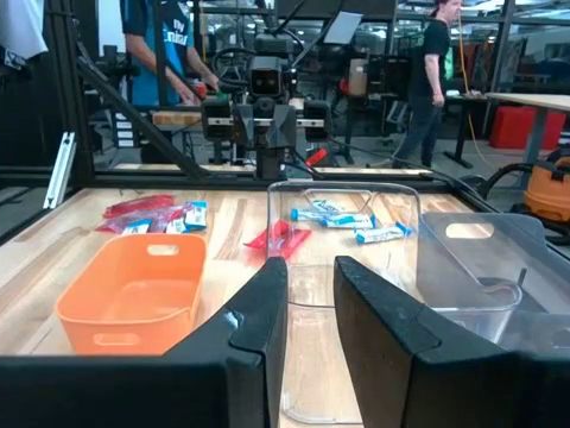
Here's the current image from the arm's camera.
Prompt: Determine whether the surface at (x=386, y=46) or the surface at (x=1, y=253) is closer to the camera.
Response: Looks like the surface at (x=1, y=253).

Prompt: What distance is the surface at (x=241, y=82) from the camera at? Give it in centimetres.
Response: 55.4 cm or so.

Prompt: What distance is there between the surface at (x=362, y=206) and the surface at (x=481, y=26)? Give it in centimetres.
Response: About 443.8 cm.

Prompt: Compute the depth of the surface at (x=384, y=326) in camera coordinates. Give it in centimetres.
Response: That's 7.1 cm.

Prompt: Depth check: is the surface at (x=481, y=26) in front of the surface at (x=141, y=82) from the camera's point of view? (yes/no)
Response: No.

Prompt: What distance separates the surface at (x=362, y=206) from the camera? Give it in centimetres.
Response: Somewhere near 69.2 cm.

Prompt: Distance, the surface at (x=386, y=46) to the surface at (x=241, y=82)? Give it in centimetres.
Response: Around 384.8 cm, point to point.

